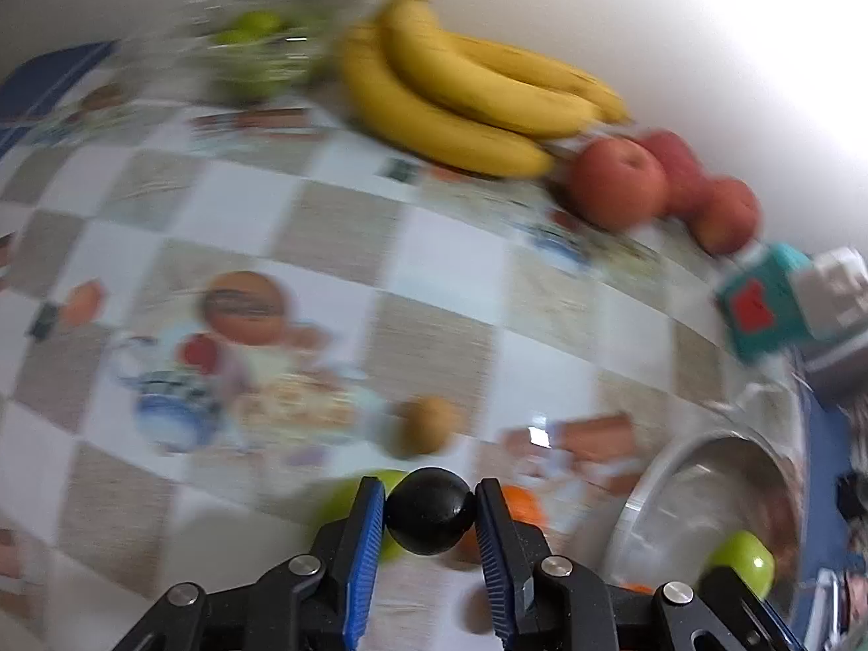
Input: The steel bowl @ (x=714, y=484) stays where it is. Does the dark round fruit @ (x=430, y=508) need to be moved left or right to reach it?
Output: Right.
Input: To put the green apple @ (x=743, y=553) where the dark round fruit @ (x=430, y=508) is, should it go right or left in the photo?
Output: Left.
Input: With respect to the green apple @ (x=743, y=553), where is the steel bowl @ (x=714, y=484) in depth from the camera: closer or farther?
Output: Farther.
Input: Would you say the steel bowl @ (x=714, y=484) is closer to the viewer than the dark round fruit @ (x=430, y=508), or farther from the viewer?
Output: Farther.
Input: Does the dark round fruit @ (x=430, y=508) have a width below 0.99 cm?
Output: No.
